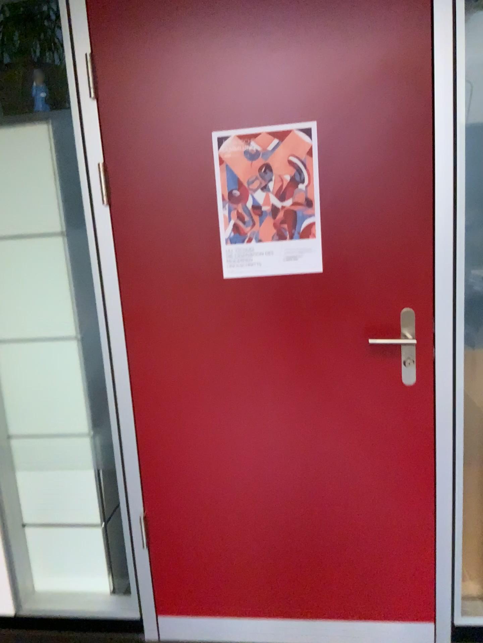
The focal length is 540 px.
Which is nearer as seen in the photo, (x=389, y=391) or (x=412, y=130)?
(x=412, y=130)

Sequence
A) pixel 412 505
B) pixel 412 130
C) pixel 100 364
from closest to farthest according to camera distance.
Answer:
pixel 412 130
pixel 412 505
pixel 100 364

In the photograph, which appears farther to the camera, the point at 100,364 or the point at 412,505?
the point at 100,364

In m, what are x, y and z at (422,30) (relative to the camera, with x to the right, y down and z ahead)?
(0.48, -0.75, 1.42)

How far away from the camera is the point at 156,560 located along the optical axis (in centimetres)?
183

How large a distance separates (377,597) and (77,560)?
109cm

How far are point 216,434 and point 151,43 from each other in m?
1.18

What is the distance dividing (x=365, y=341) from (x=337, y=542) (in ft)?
2.20

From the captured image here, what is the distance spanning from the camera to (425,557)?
1.70 meters

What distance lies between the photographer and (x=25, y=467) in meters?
1.96

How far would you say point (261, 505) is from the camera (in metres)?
1.75

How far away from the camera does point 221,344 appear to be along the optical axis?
5.46ft

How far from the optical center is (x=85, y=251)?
1.72 m

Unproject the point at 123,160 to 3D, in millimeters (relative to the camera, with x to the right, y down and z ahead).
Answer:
(-347, -455, 1594)

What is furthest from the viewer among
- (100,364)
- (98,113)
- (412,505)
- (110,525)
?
(110,525)

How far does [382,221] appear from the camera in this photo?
153cm

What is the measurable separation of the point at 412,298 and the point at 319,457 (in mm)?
568

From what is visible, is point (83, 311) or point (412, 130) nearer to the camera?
point (412, 130)

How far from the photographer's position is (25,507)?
6.50ft

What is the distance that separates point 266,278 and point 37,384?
2.99 feet

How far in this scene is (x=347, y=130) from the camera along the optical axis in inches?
58.9

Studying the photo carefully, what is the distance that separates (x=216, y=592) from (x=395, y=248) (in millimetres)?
1281

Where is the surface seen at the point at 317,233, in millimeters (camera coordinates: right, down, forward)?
(222, -234, 1559)
